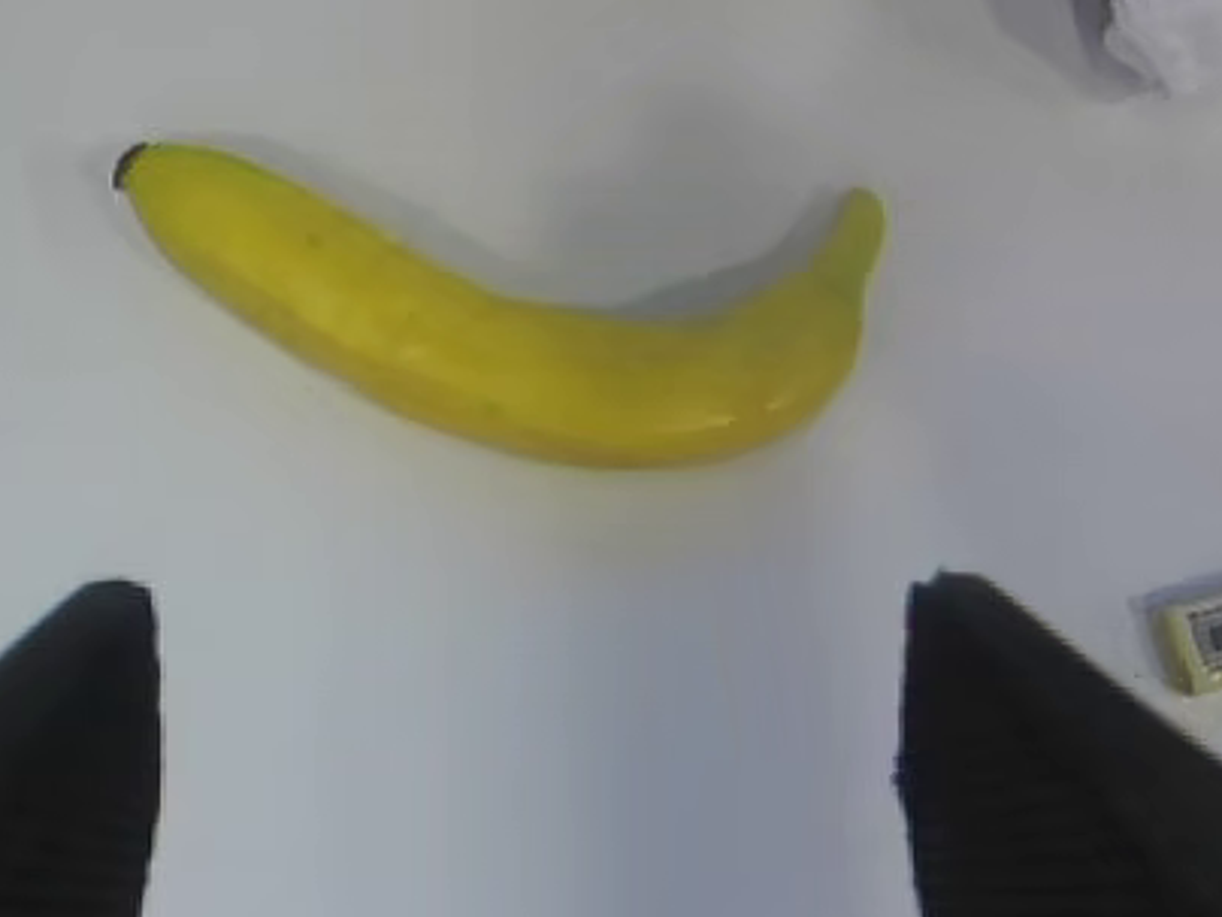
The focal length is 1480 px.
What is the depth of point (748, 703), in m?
0.372
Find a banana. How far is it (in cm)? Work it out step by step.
Position in the image: (570, 385)
Endpoints: (214, 294), (859, 338)
Size in the image = sqrt((859 - 214)^2 + (338 - 294)^2) = 646 px
Physical size ≈ 16.1 cm
Depth = focal length * physical size / size in the image = 1480 * 16.1 / 646 = 36.9 cm
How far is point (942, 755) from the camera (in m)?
0.110
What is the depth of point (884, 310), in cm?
40.3
